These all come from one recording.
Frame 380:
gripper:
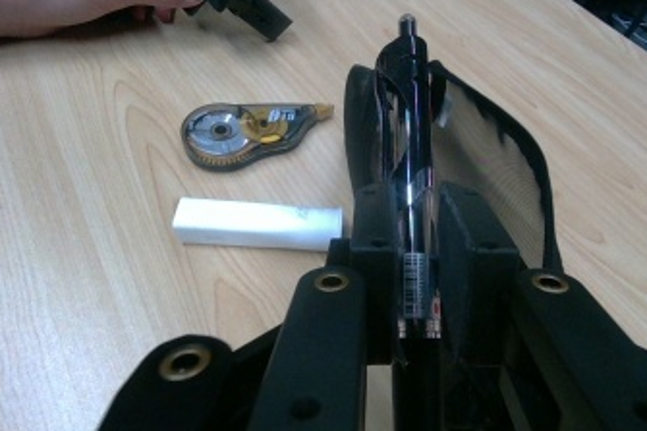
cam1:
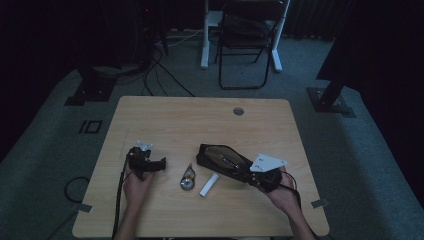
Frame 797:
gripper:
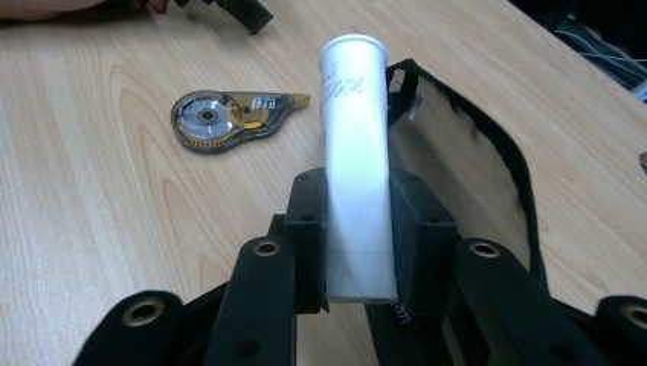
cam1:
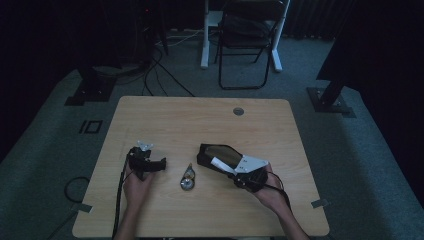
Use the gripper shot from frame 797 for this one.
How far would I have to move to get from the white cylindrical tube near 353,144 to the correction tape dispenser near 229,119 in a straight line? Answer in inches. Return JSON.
{"answer_in": 5.7}
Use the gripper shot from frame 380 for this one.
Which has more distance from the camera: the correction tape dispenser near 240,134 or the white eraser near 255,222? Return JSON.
{"answer": "correction tape dispenser"}
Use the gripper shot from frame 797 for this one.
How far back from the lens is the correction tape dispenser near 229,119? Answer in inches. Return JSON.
{"answer_in": 9.1}
